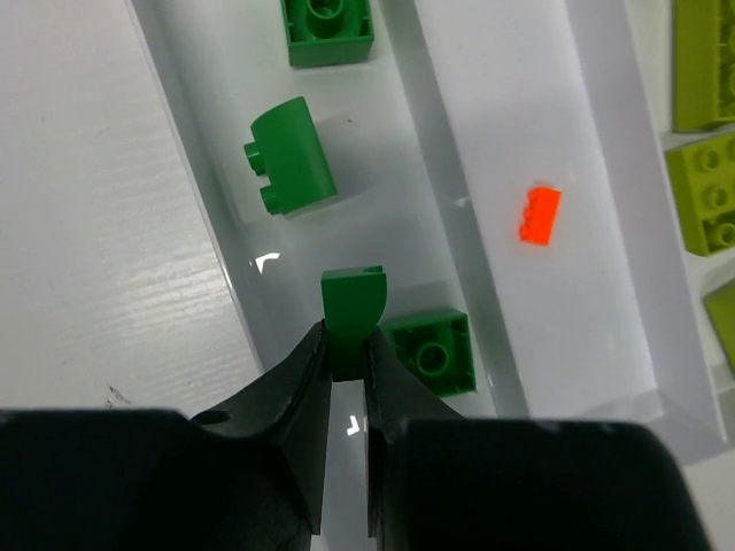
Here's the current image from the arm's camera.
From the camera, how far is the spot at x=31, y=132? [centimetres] 17.2 centimetres
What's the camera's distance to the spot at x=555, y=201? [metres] 0.192 metres
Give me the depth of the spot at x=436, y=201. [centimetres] 19.2 centimetres
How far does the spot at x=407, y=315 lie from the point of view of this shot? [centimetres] 19.5 centimetres
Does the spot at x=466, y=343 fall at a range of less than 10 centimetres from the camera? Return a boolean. False
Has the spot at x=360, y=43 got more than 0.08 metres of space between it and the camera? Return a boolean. True
